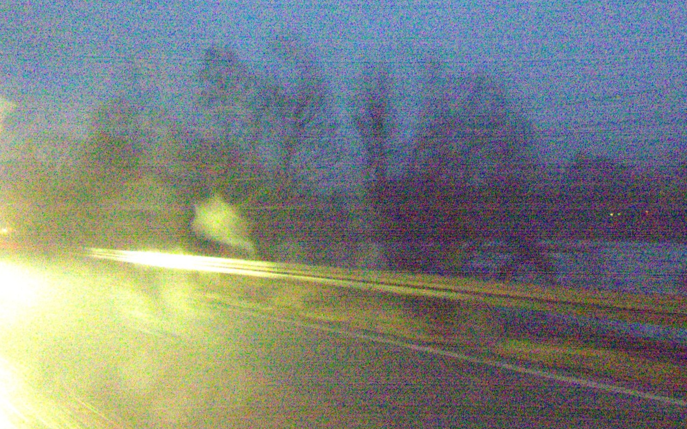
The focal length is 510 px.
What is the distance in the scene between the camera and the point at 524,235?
40246 mm

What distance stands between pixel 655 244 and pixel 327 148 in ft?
99.1

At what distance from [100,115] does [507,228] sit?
69.8 m

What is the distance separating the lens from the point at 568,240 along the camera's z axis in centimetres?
3182

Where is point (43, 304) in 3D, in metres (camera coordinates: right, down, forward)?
(-5.49, 1.60, 9.94)

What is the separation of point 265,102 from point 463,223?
28.2m

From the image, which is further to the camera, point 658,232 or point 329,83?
point 658,232

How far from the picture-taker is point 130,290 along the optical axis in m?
12.0

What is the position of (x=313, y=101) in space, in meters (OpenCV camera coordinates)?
(-0.15, -0.56, 2.62)

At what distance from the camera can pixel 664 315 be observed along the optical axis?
147ft

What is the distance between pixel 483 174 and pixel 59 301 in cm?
2915

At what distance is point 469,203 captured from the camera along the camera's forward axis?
98.4ft

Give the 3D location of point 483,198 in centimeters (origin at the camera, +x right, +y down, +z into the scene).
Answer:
(816, -90, 2879)

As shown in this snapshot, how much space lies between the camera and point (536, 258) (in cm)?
3888

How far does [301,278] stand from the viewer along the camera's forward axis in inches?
337

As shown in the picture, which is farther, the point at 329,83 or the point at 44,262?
the point at 44,262

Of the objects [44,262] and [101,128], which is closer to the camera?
[44,262]

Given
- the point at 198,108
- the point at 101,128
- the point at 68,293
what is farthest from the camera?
the point at 101,128

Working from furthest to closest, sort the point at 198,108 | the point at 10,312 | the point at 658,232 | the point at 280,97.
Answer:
1. the point at 198,108
2. the point at 658,232
3. the point at 10,312
4. the point at 280,97

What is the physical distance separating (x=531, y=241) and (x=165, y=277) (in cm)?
3315

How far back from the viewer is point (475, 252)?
35.8 metres

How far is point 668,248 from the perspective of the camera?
61.5ft

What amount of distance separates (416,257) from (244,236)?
17825mm
